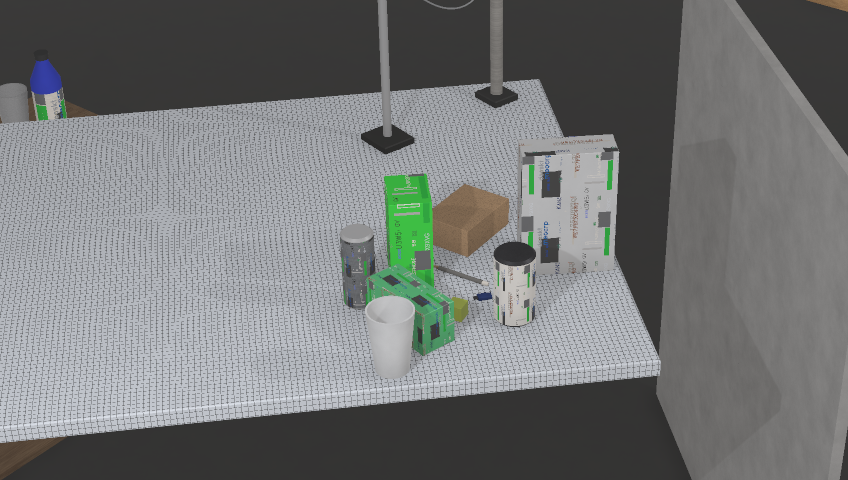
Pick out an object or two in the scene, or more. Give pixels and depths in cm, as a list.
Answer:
- pen (462, 275): 264.4 cm

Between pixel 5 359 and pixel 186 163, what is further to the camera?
pixel 186 163

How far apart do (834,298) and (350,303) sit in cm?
75.6

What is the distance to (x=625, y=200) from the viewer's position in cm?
445.7

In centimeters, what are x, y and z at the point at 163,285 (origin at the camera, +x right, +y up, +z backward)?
(-42.7, -7.5, -265.0)

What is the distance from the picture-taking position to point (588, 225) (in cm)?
260.5

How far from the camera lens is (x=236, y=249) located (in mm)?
2737

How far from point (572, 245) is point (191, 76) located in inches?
108.87

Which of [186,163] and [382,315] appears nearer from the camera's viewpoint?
[382,315]

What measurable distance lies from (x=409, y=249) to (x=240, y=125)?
0.664 m

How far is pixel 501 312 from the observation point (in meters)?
2.519

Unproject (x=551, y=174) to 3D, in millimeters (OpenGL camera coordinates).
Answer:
(201, 103, -2548)

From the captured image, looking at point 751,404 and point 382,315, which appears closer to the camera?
point 382,315

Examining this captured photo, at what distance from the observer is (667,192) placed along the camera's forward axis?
448.8cm

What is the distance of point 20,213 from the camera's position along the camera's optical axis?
9.355 ft

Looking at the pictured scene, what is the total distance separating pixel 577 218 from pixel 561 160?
113 millimetres

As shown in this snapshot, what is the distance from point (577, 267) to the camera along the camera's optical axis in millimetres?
2647

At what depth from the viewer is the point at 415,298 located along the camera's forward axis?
247.1 cm
